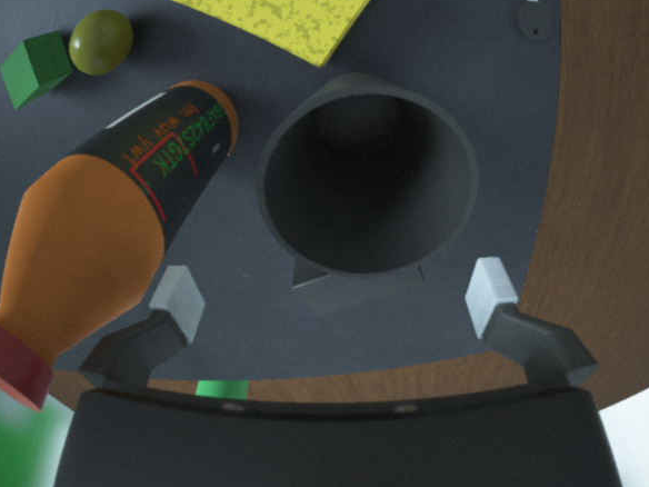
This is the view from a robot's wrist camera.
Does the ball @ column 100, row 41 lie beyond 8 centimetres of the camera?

Yes.

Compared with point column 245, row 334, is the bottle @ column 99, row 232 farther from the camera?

No.

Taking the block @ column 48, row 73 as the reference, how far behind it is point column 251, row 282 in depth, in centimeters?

15.4 centimetres.

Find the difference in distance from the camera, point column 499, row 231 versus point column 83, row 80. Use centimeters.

7.4 centimetres.

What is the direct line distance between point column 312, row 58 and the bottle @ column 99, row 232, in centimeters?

12.7 centimetres.

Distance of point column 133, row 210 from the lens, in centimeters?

9.9 centimetres.

